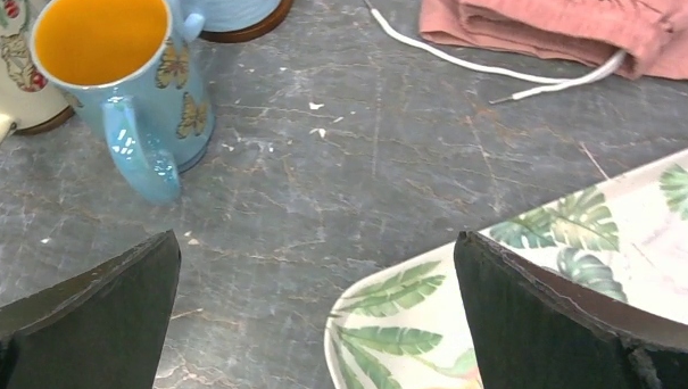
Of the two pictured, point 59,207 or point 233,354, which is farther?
point 59,207

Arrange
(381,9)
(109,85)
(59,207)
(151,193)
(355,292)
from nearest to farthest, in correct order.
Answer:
(109,85) < (151,193) < (355,292) < (59,207) < (381,9)

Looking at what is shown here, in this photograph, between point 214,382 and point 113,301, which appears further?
point 214,382

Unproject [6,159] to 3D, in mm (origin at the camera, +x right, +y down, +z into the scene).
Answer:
(-268, -27, 374)

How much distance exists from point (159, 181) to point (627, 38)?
34.6 cm

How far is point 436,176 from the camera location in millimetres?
374

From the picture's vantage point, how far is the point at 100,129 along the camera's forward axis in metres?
0.299

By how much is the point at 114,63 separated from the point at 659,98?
0.422 metres

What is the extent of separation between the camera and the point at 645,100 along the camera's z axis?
40.3cm

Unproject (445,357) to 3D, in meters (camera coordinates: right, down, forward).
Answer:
(0.064, 0.105, 0.320)

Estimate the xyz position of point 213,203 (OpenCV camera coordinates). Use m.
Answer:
(-0.098, 0.006, 0.363)

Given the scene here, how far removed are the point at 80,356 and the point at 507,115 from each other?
14.48 inches

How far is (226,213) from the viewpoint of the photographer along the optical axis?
36.0cm

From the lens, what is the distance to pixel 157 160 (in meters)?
0.298

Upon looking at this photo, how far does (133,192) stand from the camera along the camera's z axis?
36.5cm

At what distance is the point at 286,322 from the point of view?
33.1 centimetres

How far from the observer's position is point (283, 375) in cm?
31.8

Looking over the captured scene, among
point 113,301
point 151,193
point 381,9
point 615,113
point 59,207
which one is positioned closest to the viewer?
point 113,301

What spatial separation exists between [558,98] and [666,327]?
35.7 cm

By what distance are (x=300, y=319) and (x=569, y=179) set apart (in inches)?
8.80

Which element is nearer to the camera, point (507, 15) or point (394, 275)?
point (394, 275)

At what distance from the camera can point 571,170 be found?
37.8 centimetres

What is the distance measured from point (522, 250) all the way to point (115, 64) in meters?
0.316
